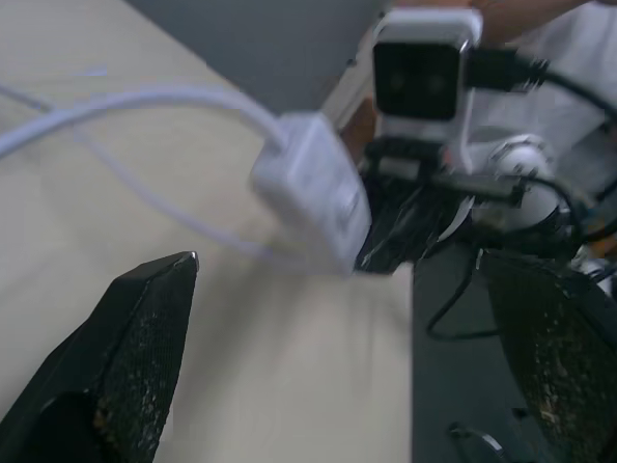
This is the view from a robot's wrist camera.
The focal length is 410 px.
<question>Which sits further from the lens, the point at 560,303 or the point at 408,201?</question>
<answer>point at 408,201</answer>
<question>Which is further into the scene, the point at 468,72 or the point at 302,298?</question>
<answer>point at 302,298</answer>
<question>Is the point at 513,226 more in the foreground than the point at 397,43? Write 1 for yes and 0 for no.</question>
<answer>0</answer>
<question>For this image, is the point at 411,366 less than 70 cm away from the camera? Write 1 for yes and 0 for no.</question>
<answer>1</answer>
<question>Estimate the real-world distance between the point at 302,298 and the point at 560,303. (Unit: cm)</question>
<answer>26.4</answer>
<question>Measure the point at 397,43 to the point at 468,72, straight line. (Unit: cm)</question>
<answer>3.3</answer>
<question>Now find how far the point at 411,366 is from the point at 513,226. (Unit: cm)</question>
<answer>14.3</answer>
